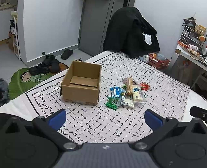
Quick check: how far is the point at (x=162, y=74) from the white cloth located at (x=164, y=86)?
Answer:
Approximately 156 millimetres.
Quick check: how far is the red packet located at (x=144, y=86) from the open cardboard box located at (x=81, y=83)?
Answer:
Approximately 343 millimetres.
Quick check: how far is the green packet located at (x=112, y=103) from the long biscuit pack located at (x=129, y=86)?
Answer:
Approximately 131 millimetres.
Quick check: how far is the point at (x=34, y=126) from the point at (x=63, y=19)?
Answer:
Approximately 1676 millimetres.
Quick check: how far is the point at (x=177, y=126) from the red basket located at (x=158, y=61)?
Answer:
Approximately 885 millimetres.
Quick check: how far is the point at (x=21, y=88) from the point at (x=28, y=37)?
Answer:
Approximately 591 millimetres.
